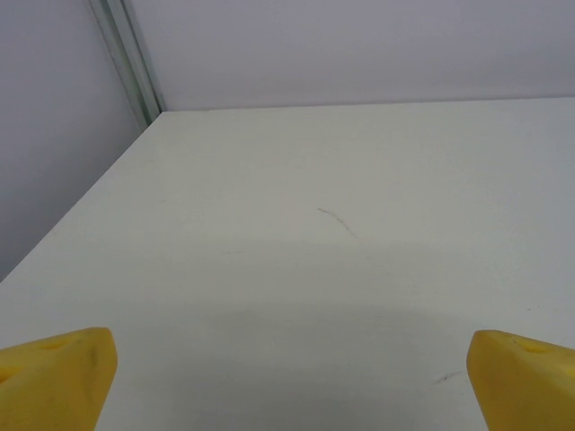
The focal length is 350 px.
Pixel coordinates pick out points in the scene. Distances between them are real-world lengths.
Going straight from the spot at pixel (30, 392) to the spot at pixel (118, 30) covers 43.7 cm.
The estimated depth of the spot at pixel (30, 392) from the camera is 6.6 cm.
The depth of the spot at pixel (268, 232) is 25.9 cm.
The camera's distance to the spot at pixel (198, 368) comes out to 18.5 cm.
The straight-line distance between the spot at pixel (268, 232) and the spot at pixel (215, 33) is 27.5 cm.
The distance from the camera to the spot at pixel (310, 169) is 31.8 cm.
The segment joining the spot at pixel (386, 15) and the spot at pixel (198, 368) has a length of 38.2 cm.
